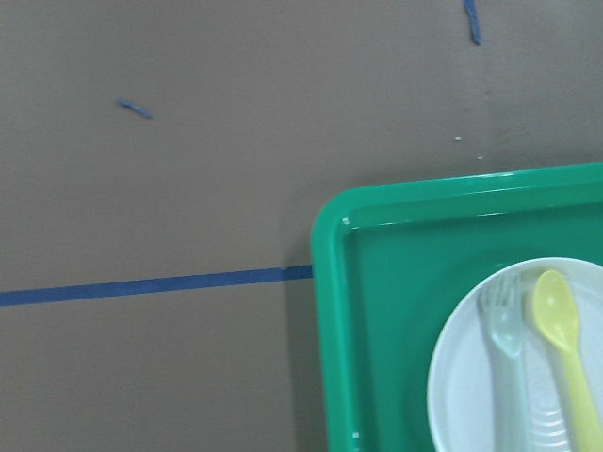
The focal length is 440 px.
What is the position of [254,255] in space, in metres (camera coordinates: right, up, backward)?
(-0.037, -0.021, -0.342)

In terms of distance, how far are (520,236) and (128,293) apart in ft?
0.979

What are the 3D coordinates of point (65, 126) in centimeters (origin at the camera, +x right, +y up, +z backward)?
(-18.7, 8.1, -34.6)

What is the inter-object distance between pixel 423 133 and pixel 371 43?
86mm

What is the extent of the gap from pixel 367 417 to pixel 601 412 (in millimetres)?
163

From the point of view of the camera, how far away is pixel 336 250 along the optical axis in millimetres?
300

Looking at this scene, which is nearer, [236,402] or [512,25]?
[236,402]

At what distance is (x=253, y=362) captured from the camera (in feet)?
1.084

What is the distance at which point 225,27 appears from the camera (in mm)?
356

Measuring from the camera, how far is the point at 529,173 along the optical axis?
30.2cm

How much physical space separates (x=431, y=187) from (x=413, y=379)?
0.133m

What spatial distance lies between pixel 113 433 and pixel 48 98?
0.262 metres

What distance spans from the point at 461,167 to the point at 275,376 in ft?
0.704

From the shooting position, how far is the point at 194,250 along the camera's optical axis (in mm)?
341

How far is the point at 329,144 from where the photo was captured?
343mm

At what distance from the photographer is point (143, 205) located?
0.344m

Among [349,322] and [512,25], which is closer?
[349,322]

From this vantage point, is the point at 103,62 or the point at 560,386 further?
the point at 103,62

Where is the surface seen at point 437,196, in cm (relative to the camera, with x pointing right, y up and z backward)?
(9.1, 2.2, -29.5)

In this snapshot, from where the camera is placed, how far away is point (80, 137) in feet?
1.134

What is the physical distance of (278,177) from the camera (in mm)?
343

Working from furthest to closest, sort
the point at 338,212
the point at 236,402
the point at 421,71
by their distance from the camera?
the point at 421,71, the point at 236,402, the point at 338,212

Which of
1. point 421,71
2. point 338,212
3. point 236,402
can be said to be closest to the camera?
point 338,212
